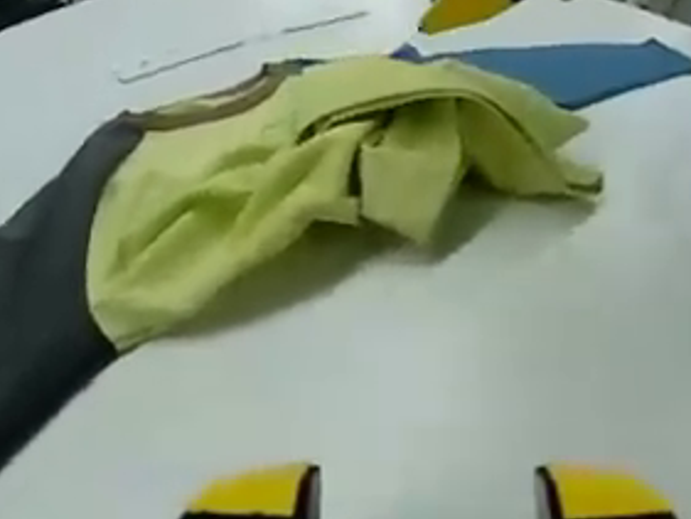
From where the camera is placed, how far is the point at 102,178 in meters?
0.28

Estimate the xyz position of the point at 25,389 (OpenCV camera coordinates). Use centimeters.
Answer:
(-13.4, 5.3, 17.9)

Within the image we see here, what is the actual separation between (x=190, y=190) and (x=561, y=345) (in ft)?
0.56

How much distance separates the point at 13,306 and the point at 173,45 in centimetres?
39.1

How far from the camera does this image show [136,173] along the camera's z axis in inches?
10.97

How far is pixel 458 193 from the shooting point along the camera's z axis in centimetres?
27.0

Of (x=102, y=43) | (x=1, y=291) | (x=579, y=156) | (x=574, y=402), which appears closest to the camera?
(x=574, y=402)

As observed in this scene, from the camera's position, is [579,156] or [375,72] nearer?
[375,72]

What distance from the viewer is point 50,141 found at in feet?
1.18

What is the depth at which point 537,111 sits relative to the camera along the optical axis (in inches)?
10.27

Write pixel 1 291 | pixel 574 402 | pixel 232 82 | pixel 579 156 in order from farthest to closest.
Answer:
1. pixel 232 82
2. pixel 579 156
3. pixel 1 291
4. pixel 574 402

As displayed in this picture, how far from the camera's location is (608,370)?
6.93 inches

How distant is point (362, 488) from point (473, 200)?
16.6cm

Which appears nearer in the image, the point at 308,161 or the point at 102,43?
the point at 308,161

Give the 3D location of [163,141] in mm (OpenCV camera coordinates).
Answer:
(-122, -76, 322)

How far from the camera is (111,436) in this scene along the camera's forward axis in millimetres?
168

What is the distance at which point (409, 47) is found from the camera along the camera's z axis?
0.42 m

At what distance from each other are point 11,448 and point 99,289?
0.273 feet

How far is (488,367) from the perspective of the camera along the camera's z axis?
0.18 m

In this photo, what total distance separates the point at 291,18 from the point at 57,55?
12.29 inches

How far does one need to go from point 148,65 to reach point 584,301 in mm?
452

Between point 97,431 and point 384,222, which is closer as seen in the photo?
point 97,431

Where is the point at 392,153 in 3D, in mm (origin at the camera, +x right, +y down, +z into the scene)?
(21, -48, 231)
